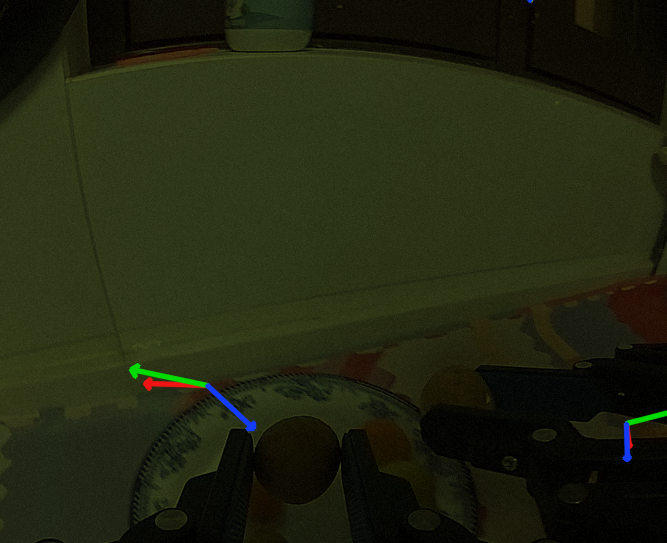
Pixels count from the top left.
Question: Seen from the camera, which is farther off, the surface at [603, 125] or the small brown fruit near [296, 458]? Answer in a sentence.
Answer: The surface at [603, 125] is farther.

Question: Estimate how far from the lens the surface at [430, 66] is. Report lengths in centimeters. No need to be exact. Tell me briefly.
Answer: Close to 28 centimeters.

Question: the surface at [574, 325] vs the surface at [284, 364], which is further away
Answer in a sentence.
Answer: The farther one is the surface at [574, 325].

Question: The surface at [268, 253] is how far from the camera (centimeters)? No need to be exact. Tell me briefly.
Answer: 30 centimeters from the camera.

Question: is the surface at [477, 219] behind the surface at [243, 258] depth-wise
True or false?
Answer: true

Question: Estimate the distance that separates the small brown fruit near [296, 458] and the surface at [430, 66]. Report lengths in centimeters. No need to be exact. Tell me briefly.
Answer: roughly 28 centimeters

